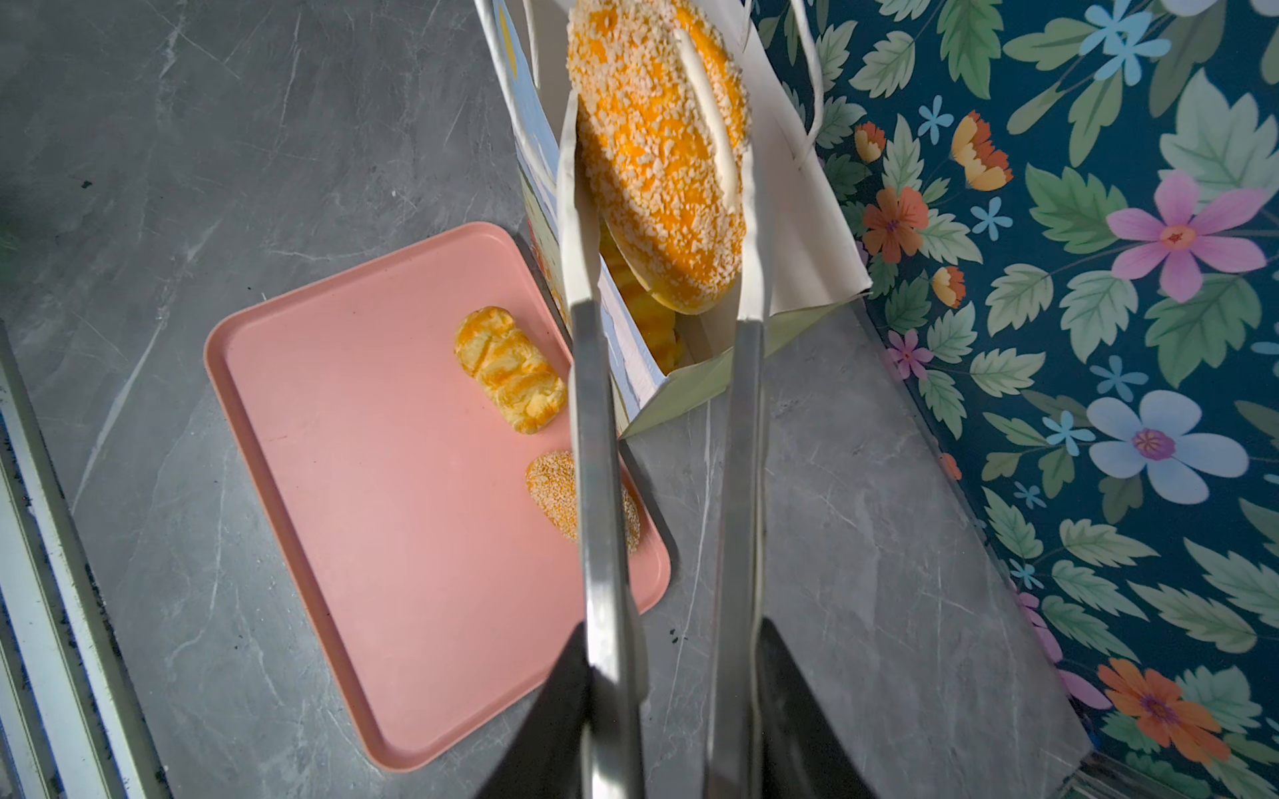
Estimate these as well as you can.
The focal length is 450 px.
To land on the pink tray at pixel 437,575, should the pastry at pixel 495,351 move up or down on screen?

down

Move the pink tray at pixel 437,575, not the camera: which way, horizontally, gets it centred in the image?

right

